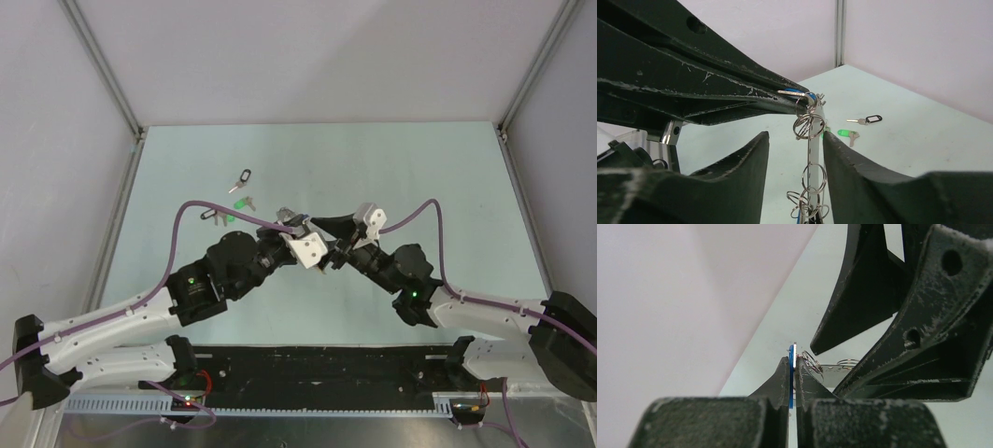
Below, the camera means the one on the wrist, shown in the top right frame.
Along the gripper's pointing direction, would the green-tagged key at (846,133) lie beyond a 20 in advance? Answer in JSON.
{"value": false}
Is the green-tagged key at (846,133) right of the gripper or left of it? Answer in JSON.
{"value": "right"}
